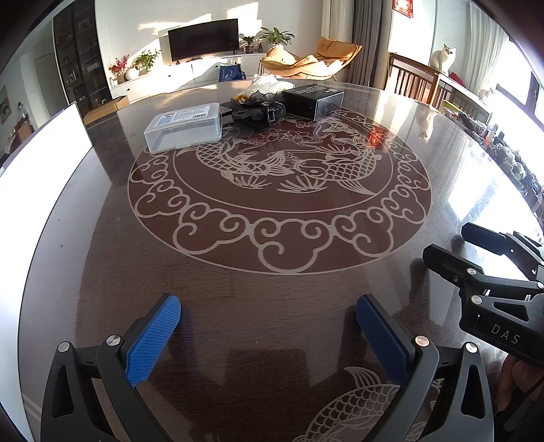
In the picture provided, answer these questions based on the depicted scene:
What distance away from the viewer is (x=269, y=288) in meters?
0.120

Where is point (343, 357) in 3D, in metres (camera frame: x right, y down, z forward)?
(0.042, 0.066, 0.095)

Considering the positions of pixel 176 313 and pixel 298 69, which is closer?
pixel 176 313

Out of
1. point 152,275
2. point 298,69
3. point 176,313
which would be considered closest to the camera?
point 176,313

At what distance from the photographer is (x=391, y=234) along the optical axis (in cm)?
14.3

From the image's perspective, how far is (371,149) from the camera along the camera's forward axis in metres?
0.215

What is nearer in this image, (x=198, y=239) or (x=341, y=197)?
(x=198, y=239)

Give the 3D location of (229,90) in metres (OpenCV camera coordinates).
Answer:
(-0.078, -0.307, 0.360)

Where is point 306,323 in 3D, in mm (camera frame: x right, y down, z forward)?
(22, 48, 108)

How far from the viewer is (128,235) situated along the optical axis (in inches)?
5.61

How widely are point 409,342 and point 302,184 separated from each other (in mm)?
143

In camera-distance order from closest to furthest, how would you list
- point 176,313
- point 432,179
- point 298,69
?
point 176,313
point 432,179
point 298,69

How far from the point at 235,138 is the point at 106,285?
19.9cm

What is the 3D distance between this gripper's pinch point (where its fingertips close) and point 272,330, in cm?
3.0

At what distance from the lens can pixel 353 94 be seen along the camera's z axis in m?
0.371

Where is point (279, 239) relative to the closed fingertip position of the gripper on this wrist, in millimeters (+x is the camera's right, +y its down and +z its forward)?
(9, -33, 10)

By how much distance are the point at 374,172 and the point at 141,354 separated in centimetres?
23.2

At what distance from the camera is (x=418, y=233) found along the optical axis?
14.3cm

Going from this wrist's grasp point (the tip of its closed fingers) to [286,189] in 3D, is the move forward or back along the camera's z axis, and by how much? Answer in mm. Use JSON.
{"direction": "forward", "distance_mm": 38}

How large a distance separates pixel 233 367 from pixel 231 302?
38 millimetres

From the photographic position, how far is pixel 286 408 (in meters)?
0.080

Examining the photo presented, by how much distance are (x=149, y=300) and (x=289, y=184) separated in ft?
0.455

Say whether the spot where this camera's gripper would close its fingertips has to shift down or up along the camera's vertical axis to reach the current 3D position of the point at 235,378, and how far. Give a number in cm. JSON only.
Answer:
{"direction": "down", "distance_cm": 3.9}

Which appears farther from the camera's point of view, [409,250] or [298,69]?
[298,69]

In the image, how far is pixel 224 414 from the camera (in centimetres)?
7.7

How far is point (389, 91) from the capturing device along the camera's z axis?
5.337 feet

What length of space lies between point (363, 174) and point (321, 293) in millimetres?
132
